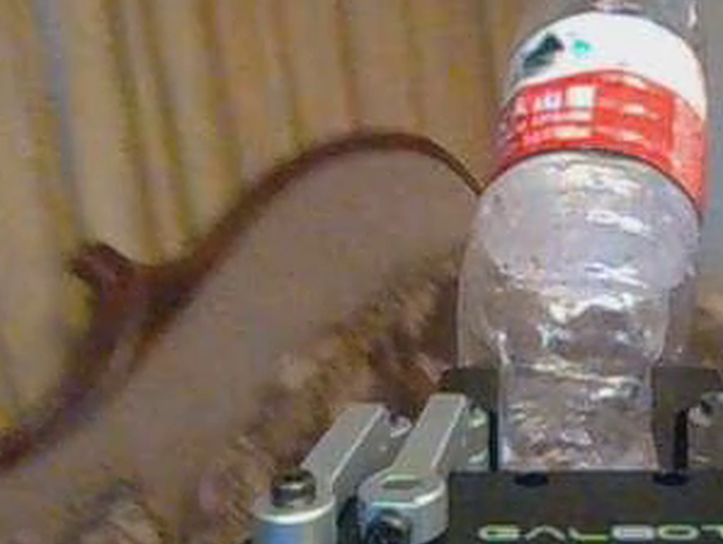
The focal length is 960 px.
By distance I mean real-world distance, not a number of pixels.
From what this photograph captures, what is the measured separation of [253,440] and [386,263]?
412 millimetres

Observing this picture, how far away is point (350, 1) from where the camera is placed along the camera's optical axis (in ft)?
7.785

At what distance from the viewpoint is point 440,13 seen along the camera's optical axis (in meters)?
2.515

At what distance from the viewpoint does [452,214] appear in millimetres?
1844

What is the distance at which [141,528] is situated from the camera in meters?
1.375

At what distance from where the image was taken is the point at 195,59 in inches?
85.14

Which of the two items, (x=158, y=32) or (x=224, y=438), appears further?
(x=158, y=32)

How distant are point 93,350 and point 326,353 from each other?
1.174 feet

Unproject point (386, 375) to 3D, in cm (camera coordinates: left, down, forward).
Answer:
(-4.4, 15.6, 150.9)

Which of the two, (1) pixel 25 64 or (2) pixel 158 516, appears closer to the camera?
(2) pixel 158 516

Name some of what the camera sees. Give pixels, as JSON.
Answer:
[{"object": "bottle", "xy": [588, 214]}]

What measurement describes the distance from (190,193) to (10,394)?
1.730ft

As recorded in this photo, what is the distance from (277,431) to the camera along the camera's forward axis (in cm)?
144.6

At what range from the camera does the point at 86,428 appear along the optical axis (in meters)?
1.539

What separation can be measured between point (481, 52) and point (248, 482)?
1.578 metres

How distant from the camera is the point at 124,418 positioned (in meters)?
1.556

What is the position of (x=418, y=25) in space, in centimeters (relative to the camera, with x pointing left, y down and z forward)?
(-14.9, -64.8, 247.9)
